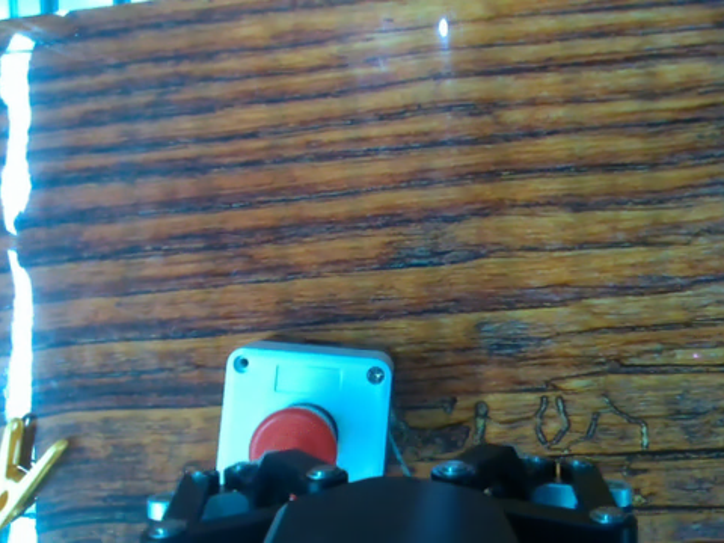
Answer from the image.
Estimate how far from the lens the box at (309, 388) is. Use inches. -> 11.5
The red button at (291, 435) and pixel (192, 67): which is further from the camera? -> pixel (192, 67)
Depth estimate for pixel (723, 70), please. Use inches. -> 13.7
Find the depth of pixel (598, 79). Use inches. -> 13.9
